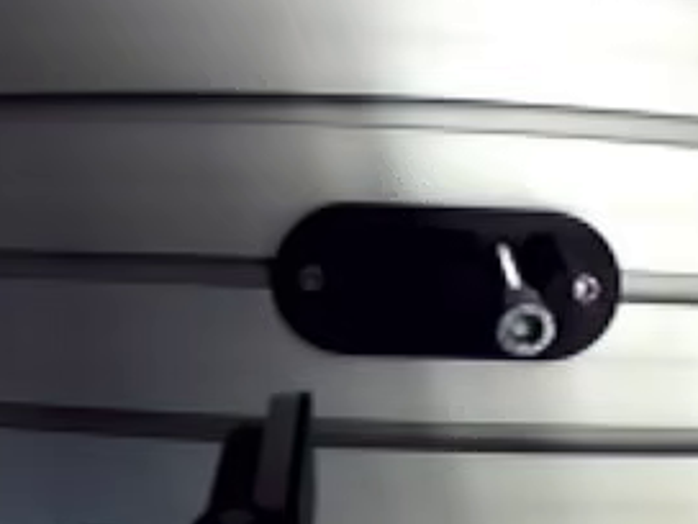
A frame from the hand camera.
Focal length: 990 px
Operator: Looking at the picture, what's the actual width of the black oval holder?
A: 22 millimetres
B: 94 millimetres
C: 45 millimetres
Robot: C
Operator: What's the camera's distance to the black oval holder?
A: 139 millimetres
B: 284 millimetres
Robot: B
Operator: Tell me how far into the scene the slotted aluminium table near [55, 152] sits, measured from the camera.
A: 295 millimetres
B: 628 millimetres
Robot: A
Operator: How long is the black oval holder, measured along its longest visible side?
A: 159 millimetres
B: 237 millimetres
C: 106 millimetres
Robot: C
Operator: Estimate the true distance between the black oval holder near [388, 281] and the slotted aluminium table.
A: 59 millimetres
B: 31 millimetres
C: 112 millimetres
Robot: C
